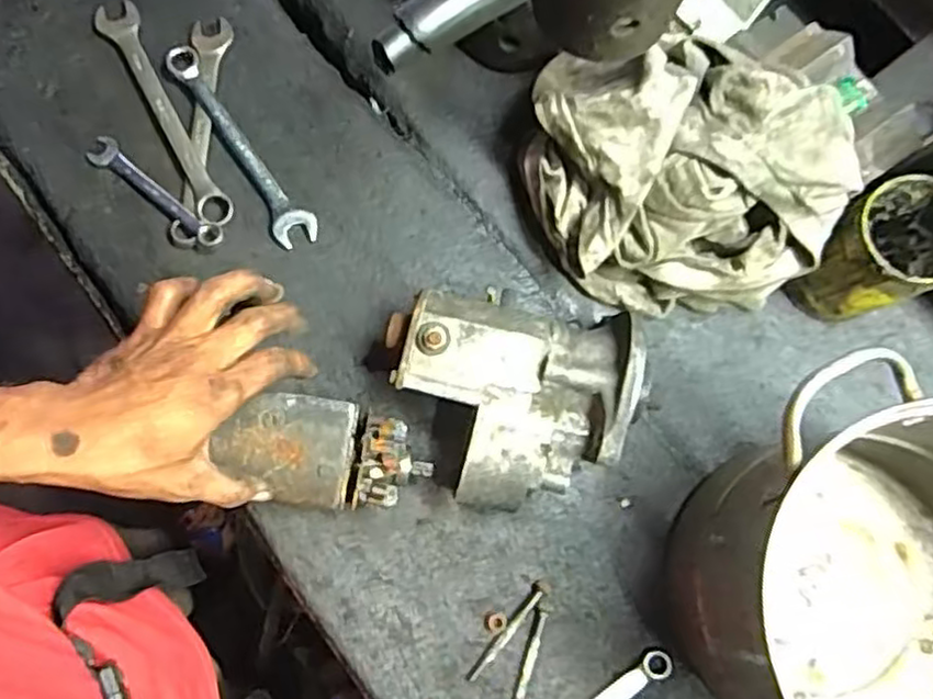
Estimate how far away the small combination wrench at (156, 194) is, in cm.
61.8
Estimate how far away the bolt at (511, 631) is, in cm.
53.8
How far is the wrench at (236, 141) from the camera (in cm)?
62.5
